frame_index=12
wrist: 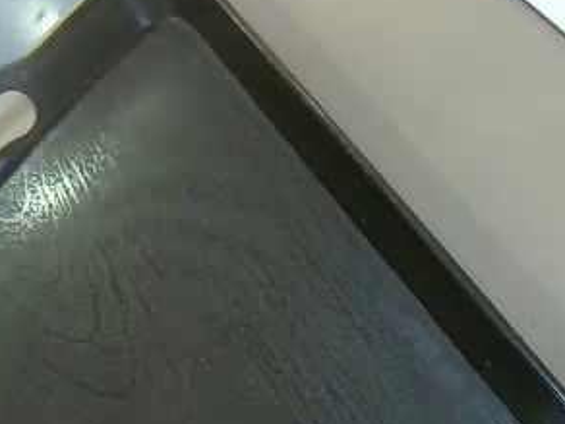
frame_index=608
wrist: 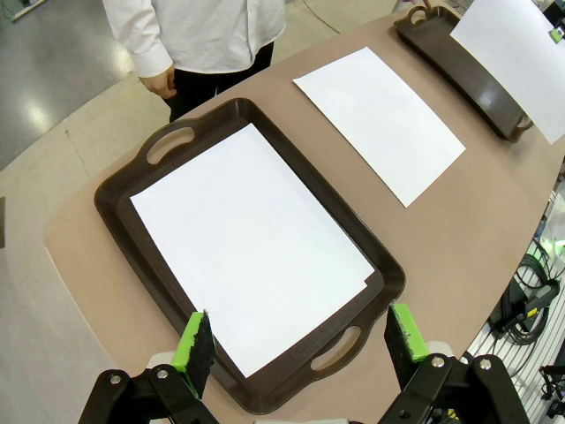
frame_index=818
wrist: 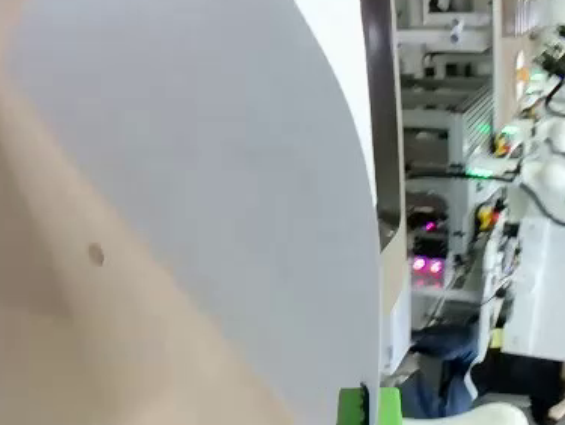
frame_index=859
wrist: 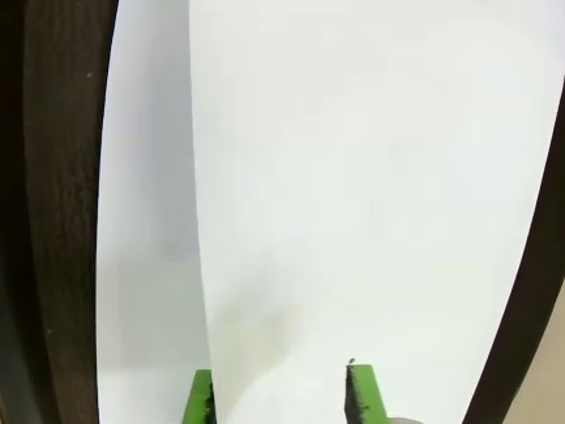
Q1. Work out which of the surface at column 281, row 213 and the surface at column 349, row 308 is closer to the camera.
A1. the surface at column 281, row 213

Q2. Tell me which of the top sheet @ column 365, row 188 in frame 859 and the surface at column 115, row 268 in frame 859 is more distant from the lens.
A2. the top sheet @ column 365, row 188 in frame 859

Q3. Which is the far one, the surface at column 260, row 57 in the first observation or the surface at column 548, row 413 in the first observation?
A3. the surface at column 260, row 57 in the first observation

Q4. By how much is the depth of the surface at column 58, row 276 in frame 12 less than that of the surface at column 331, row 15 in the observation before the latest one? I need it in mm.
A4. 263 millimeters

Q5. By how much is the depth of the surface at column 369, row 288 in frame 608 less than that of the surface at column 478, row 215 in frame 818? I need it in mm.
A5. 1885 millimeters

